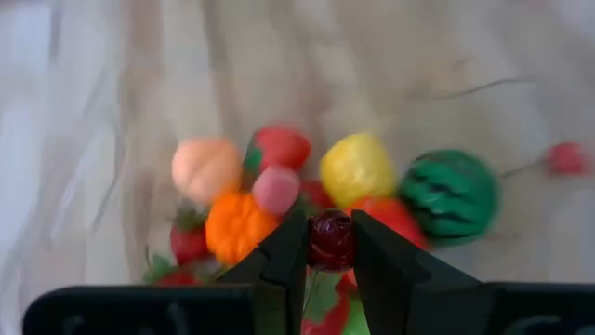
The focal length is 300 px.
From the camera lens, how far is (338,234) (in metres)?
0.098

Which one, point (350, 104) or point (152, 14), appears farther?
point (152, 14)

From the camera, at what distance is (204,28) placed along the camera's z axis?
323mm

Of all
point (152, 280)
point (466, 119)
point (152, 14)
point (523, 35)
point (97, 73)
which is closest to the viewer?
point (152, 280)

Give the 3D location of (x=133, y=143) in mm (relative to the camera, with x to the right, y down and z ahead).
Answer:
(-157, -25, 281)

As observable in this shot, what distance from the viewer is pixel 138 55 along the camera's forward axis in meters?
0.318

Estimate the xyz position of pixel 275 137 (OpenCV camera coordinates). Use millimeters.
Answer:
(-18, -24, 218)

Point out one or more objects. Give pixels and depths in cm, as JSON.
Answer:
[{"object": "lemon", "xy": [358, 167], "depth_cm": 20.1}, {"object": "watermelon", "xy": [451, 192], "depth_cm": 17.9}, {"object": "small dark red berry", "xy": [330, 241], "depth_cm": 9.7}]

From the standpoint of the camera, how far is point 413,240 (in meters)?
0.170

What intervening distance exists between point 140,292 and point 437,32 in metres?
0.337

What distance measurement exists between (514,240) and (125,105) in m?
0.362

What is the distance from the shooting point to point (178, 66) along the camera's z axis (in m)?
0.308

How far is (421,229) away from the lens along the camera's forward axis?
0.193 meters

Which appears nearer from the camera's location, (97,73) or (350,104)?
(350,104)

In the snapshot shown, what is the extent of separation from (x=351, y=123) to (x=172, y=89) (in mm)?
180

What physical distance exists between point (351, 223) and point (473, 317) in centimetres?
5.8

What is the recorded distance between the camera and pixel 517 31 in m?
0.286

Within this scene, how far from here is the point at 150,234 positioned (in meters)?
0.250
